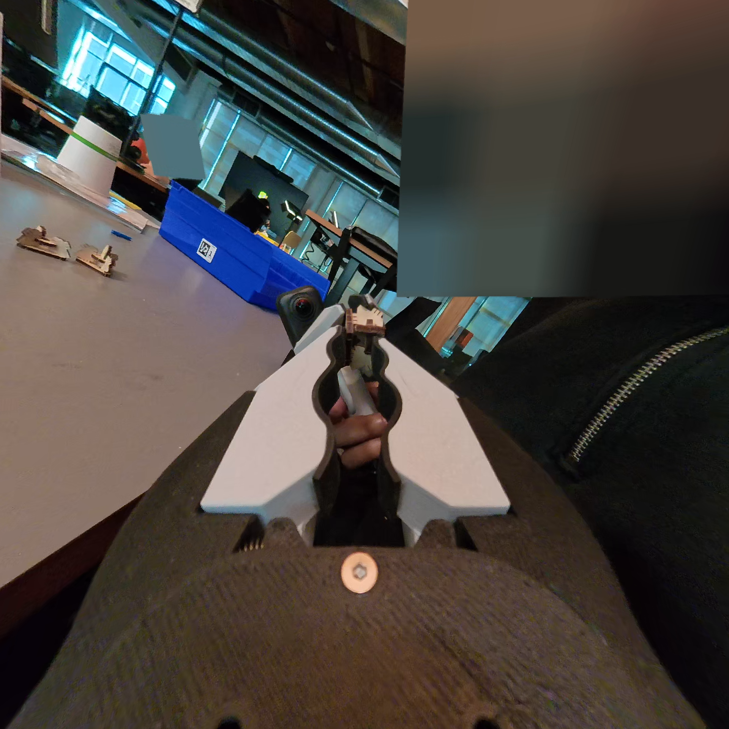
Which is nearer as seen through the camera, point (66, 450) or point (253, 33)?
point (66, 450)

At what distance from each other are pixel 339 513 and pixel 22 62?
6160mm

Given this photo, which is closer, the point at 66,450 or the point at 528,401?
the point at 66,450

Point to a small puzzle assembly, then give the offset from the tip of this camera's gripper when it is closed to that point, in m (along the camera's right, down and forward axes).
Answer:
(365,325), offset (0.000, -0.004, -0.006)

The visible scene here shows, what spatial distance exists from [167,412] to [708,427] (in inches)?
10.55

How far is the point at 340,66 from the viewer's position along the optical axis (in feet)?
13.858

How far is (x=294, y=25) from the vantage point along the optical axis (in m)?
3.943

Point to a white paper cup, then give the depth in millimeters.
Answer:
[90, 152], 563 millimeters

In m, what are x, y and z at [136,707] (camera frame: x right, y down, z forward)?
(-0.028, 0.042, 0.038)

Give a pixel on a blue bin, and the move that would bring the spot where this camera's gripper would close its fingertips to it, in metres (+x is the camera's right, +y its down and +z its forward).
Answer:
(221,244), offset (-0.251, -0.195, 0.383)

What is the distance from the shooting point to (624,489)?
148mm

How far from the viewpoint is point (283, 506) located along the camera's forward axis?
6.5 cm

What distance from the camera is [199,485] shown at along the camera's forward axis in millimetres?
68

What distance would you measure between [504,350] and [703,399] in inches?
5.19

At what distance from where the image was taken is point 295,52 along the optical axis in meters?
4.460

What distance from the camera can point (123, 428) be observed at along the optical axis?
0.485ft

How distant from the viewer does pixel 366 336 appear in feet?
0.489

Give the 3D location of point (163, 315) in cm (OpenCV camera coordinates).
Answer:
(-18.7, -4.6, 28.5)

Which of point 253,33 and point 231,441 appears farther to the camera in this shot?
point 253,33

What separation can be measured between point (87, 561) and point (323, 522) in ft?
0.351

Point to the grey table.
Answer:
[98, 355]
